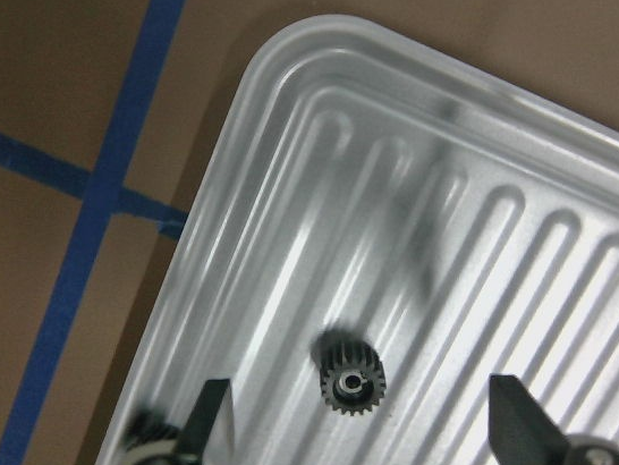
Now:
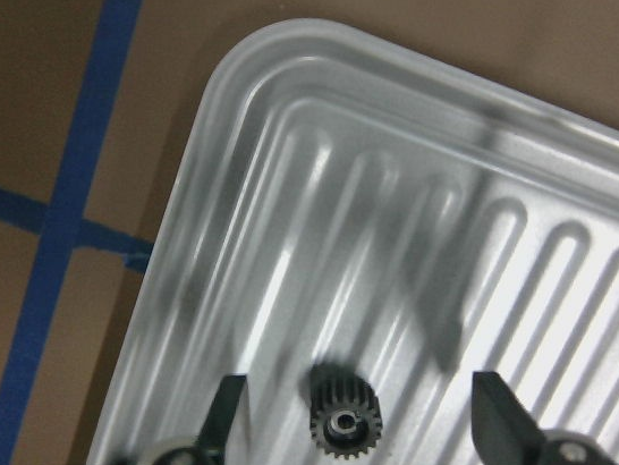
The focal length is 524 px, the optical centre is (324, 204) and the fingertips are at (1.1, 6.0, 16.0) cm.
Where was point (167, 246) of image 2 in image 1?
[198, 216]
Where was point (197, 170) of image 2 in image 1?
[231, 147]
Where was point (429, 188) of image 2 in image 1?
[438, 174]
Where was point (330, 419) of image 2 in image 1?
[339, 379]
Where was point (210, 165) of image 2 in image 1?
[242, 143]
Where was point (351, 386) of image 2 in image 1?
[358, 350]
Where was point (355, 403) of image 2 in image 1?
[362, 364]
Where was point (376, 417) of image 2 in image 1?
[381, 378]
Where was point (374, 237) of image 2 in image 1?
[386, 215]
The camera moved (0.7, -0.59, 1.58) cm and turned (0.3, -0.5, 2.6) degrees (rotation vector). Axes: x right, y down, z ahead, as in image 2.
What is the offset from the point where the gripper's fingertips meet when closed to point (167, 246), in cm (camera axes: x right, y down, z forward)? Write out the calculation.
Match in image 1: (198, 216)
Lens distortion: small
Without the rotation = (198, 216) rotated by (-0.3, 0.5, -2.6) degrees = (204, 224)
Disparity in x = 204 - 167 = 37 px
Pixels from centre = 204 - 324 = -120 px
Depth = (focal length * move right - pixels from centre * move ahead) / disparity = (524 * 0.7 - (-120) * 1.58) / 37 = (366.8 - (-189.6)) / 37 = 556.4 / 37 = 15.0 cm
Right of the camera = (x - centre x) * depth / focal length = (167 - 324) * 15.0 / 524 = -4.5 cm
Down from the camera = (y - centre y) * depth / focal length = (246 - 204) * 15.0 / 524 = 1.2 cm
Offset = (right, down, depth) - fingertips = (-4.5, 1.2, 15.0) - (1.1, 6.0, 16.0) = (-5.6, -4.8, -1.0) cm
Between the fingers? no
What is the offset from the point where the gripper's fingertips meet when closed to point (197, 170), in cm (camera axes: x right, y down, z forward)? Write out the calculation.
Match in image 1: (231, 147)
Lens distortion: small
Without the rotation = (231, 147) rotated by (-0.3, 0.5, -2.6) degrees = (233, 154)
Disparity in x = 233 - 197 = 36 px
Pixels from centre = 233 - 324 = -91 px
Depth = (focal length * move right - pixels from centre * move ahead) / disparity = (524 * 0.7 - (-91) * 1.58) / 36 = (366.8 - (-143.78)) / 36 = 510.58 / 36 = 14.2 cm
Right of the camera = (x - centre x) * depth / focal length = (197 - 324) * 14.2 / 524 = -3.4 cm
Down from the camera = (y - centre y) * depth / focal length = (170 - 204) * 14.2 / 524 = -0.9 cm
Offset = (right, down, depth) - fingertips = (-3.4, -0.9, 14.2) - (1.1, 6.0, 16.0) = (-4.5, -6.9, -1.8) cm
Between the fingers? no
